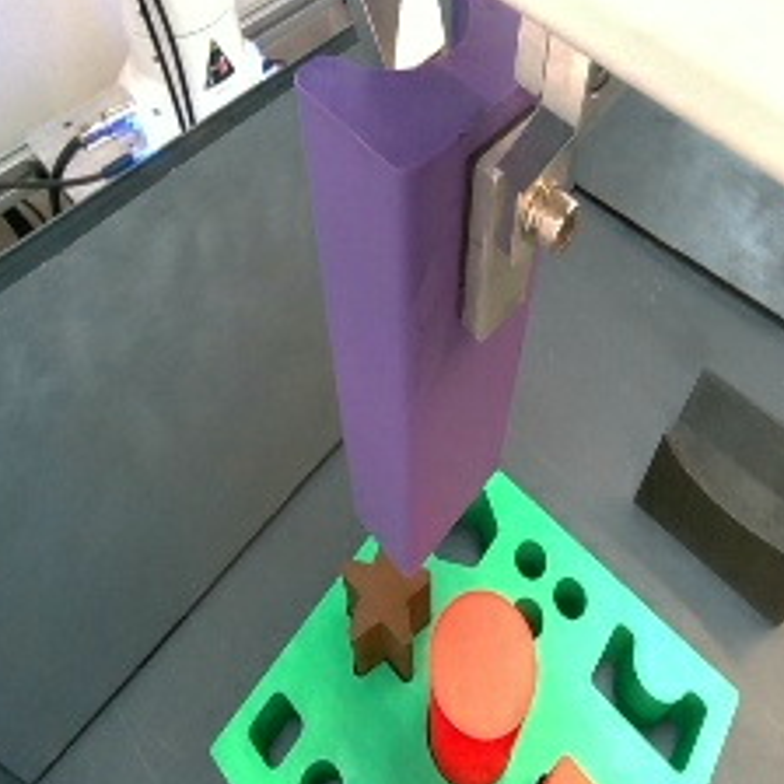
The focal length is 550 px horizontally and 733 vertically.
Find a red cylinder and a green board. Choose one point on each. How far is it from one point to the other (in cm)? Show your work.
Red cylinder: at (481, 684), depth ≈ 24.5 cm
Green board: at (652, 652), depth ≈ 34.7 cm
Gap across the image ≈ 12.4 cm
Depth gap = 34.7 − 24.5 = 10.2 cm
Distance = √(gap across the image² + depth gap²) = √(12.4² + 10.2²) = 16.1 cm
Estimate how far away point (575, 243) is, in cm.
59.9
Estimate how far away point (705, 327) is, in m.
0.540
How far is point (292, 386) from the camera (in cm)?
45.2
